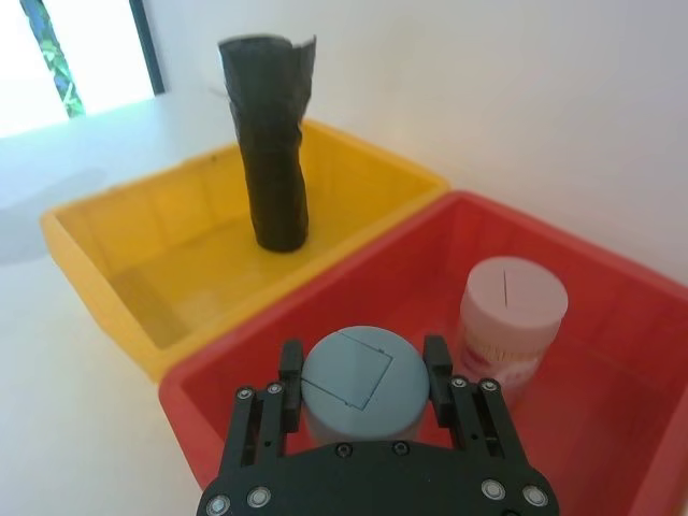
Question: So which is further, the spot at (x=485, y=23) or the spot at (x=599, y=40)? Reply in plain English.
Answer: Between the spot at (x=599, y=40) and the spot at (x=485, y=23), the one that lies farther from the camera is the spot at (x=485, y=23).

Question: So which is further, the spot at (x=587, y=278) or the spot at (x=61, y=169)? Reply in plain English.
Answer: Between the spot at (x=61, y=169) and the spot at (x=587, y=278), the one that lies farther from the camera is the spot at (x=61, y=169).

Question: So which is further, the spot at (x=634, y=383) or the spot at (x=505, y=495)? Reply in plain English.
Answer: Between the spot at (x=505, y=495) and the spot at (x=634, y=383), the one that lies farther from the camera is the spot at (x=634, y=383).

Question: Measure how far the spot at (x=601, y=306) and the spot at (x=61, y=169) are from each other. (in millimeters) Reply in plain English.
Answer: The segment joining the spot at (x=601, y=306) and the spot at (x=61, y=169) has a length of 557 mm.

Question: For this image, determine the depth of the spot at (x=601, y=306). (in millimeters) Reply in plain English.
Answer: From where the picture was taken, the spot at (x=601, y=306) is about 266 mm away.

Question: Using depth, how far is the spot at (x=587, y=278) from the spot at (x=634, y=383) in millimeters? Reply in plain English.
Answer: Measured point to point, the spot at (x=587, y=278) and the spot at (x=634, y=383) are 76 mm apart.

